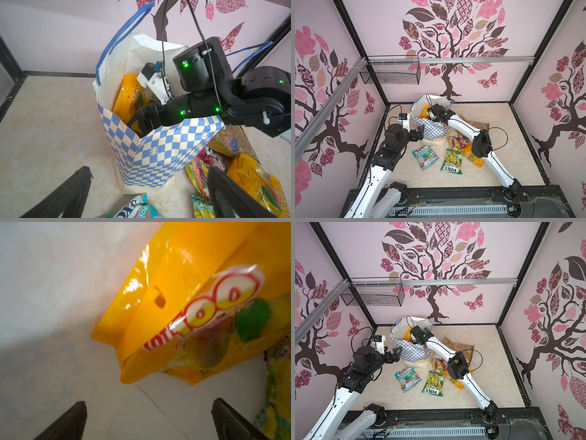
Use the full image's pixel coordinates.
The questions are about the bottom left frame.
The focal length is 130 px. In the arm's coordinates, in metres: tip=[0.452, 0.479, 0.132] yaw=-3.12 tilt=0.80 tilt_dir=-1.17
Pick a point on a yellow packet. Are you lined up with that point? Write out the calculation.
Yellow packet: at (190, 312)
Spot straight below the gripper: (174, 387)
Error right in the picture ≈ 0.035 m
Error up in the picture ≈ 0.052 m
Picture right, in the arm's axes = (cos(yaw), sin(yaw)) = (cos(-3.12), sin(-3.12)) = (-1.000, -0.022)
Picture up, in the arm's axes = (-sin(yaw), cos(yaw)) = (0.022, -1.000)
Move = error right × picture right + error up × picture up = 0.035 × (-1.000, -0.022) + 0.052 × (0.022, -1.000) = (-0.034, -0.053) m
Target = tip + move = (0.452, 0.479) + (-0.034, -0.053) = (0.418, 0.426) m
Length of the move = √((-0.034)² + (-0.053)²) = 0.063 m
Lined up (within 0.02 m)? 0.063 ≥ 0.02, so no
